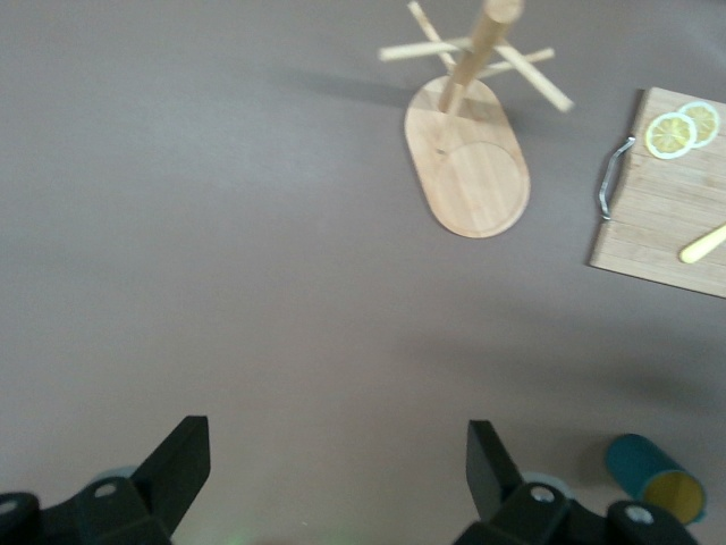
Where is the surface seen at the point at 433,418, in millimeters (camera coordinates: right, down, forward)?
(100, 209, 652)

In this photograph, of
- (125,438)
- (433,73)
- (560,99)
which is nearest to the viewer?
(560,99)

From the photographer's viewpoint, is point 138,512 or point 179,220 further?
point 179,220

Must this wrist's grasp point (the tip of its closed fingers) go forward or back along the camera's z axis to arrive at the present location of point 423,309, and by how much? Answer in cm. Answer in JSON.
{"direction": "forward", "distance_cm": 46.5}

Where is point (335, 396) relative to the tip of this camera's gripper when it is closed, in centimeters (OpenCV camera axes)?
(-3.6, 11.5, 48.9)

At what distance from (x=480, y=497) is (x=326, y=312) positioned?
0.513 metres

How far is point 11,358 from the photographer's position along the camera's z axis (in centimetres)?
66.4

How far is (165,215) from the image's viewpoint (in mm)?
624

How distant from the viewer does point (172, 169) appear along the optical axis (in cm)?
61.5

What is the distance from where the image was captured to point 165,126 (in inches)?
23.90

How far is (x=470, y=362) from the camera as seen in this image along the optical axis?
0.638m

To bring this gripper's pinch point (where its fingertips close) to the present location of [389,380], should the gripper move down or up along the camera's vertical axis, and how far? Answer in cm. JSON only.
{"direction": "down", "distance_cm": 9.0}

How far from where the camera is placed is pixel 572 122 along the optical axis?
0.585m

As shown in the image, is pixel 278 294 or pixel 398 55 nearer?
pixel 398 55

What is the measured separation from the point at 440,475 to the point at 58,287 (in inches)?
25.06

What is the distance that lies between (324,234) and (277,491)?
0.404 metres

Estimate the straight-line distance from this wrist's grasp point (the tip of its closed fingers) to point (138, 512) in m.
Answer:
0.081

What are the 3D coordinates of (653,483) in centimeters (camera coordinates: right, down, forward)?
(36.8, 26.3, 55.8)

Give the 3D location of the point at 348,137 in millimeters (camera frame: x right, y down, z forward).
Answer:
(-24, -190, 600)

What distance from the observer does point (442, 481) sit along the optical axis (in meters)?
0.666

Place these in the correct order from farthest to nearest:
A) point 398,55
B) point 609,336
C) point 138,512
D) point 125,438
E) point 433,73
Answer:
point 125,438 → point 609,336 → point 433,73 → point 398,55 → point 138,512

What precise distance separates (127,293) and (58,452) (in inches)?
11.28

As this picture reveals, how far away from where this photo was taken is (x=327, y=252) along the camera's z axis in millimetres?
623

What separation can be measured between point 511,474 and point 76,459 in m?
0.789

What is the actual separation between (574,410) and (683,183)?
346 millimetres

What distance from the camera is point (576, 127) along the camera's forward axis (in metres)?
0.586

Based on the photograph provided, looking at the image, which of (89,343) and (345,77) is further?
(89,343)
